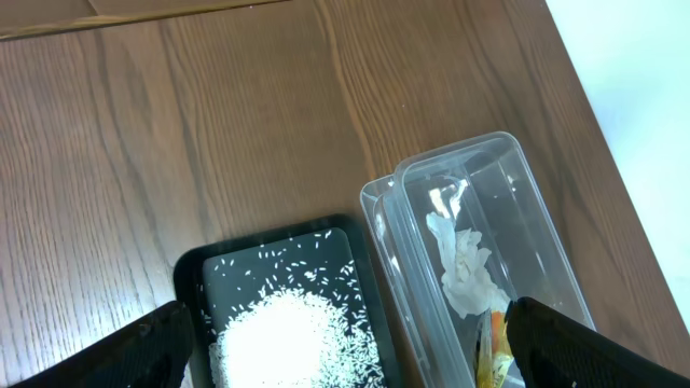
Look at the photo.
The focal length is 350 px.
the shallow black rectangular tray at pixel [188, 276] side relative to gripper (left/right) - Left.
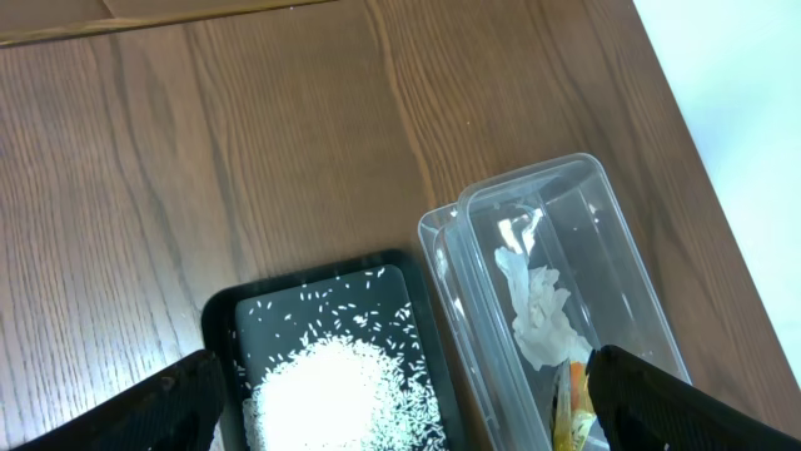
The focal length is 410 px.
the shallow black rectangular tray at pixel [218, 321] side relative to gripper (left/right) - Left.
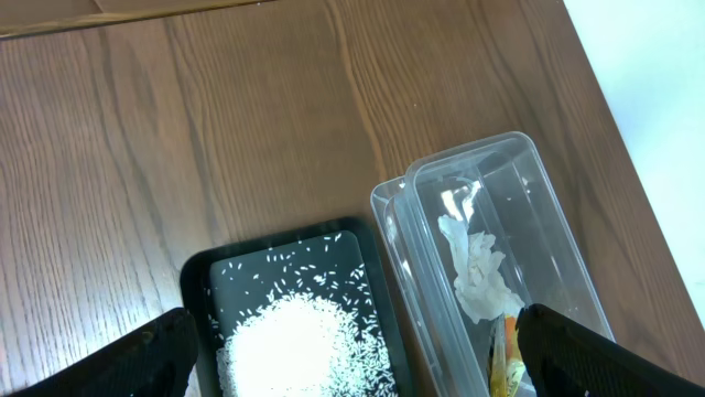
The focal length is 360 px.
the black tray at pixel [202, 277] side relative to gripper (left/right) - Left.
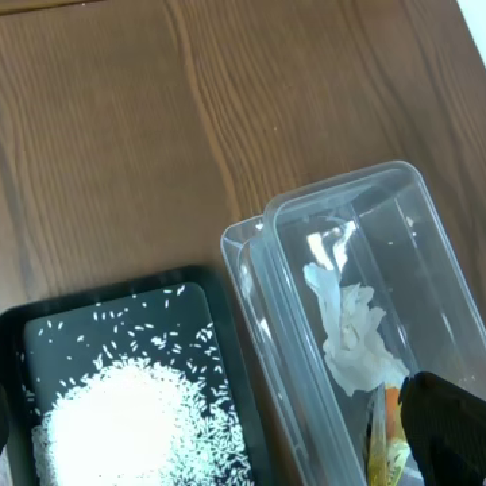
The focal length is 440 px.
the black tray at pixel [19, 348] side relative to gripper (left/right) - Left.
